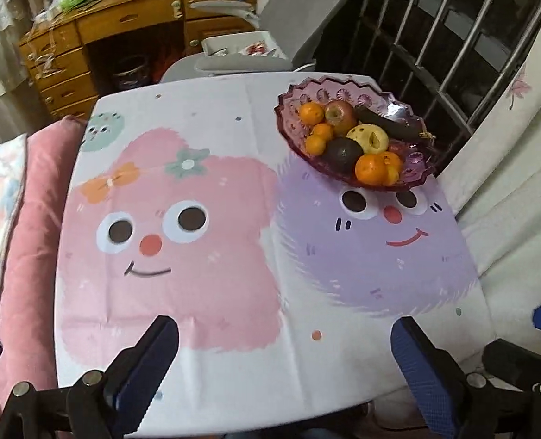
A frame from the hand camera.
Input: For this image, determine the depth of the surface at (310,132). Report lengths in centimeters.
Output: 47.8
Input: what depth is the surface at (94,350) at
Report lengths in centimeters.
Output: 29.7
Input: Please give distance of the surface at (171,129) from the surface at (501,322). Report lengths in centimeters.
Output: 66.7
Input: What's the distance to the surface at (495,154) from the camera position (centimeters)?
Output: 31.8
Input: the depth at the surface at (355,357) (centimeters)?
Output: 31.9
